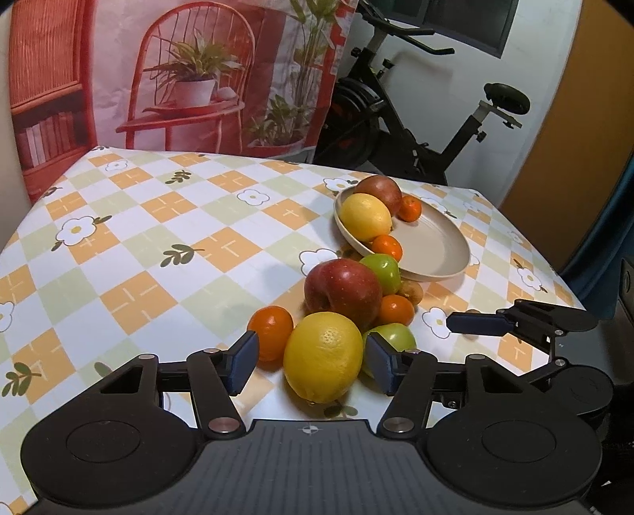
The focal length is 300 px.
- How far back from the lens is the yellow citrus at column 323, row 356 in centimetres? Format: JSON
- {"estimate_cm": 17.9}
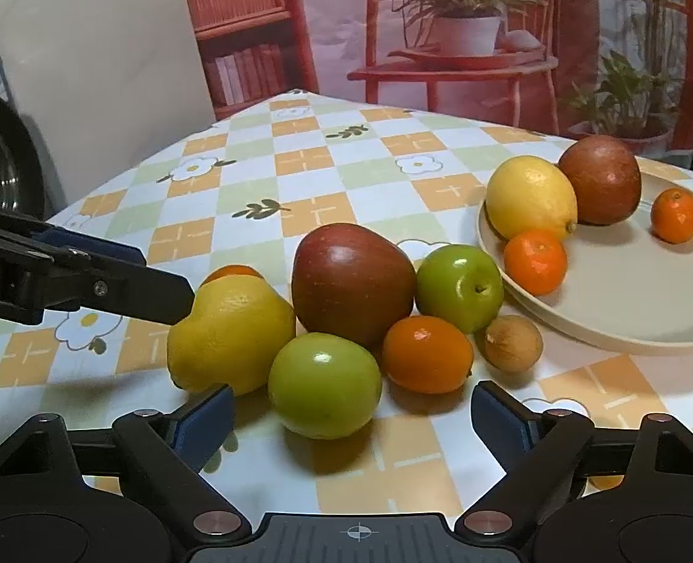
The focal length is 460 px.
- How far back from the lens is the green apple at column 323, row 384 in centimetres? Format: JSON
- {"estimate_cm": 17.1}
